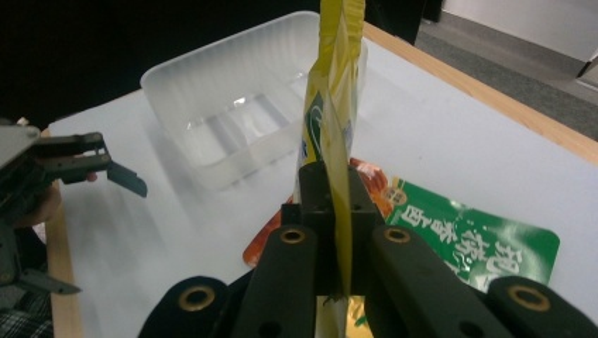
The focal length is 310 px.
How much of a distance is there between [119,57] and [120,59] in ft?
0.038

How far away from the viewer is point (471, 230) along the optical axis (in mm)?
279

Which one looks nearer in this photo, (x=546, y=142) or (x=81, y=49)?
(x=546, y=142)

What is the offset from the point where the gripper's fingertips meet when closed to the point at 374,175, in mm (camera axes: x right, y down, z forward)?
(73, 1, 217)

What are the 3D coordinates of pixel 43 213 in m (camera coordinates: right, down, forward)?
(-0.242, 0.042, 0.288)

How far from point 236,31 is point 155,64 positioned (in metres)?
0.372

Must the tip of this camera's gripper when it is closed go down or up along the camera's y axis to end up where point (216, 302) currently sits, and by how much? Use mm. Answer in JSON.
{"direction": "down", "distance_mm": 17}

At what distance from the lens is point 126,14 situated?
106.7cm

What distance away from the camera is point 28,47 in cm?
95.7

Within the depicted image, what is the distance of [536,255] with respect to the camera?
0.260m

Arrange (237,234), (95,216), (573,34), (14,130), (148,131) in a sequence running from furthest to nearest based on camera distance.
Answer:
(573,34) > (148,131) > (95,216) > (237,234) > (14,130)

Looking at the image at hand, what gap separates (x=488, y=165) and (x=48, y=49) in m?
1.278

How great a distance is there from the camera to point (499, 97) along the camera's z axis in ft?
1.399

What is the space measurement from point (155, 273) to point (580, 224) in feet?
1.312

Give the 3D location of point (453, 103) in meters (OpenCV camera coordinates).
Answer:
(0.202, -0.085, 0.398)

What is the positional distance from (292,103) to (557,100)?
4.531ft

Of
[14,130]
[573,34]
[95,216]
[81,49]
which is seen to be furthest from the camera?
[573,34]

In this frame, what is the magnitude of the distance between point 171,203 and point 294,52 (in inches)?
10.35

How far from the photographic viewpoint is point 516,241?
267 millimetres

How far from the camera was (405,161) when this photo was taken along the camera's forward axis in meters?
0.347

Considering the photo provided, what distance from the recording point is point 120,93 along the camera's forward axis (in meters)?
1.231

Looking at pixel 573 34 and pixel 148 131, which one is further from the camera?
pixel 573 34

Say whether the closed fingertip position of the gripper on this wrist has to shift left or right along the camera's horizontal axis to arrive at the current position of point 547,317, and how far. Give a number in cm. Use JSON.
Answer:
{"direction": "right", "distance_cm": 3.1}

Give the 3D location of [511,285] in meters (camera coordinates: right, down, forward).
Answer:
(0.039, 0.021, 0.055)

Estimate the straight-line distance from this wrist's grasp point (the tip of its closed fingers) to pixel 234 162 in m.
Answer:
0.221

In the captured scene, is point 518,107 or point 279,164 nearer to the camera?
point 279,164

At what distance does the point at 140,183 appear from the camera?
28.1 centimetres
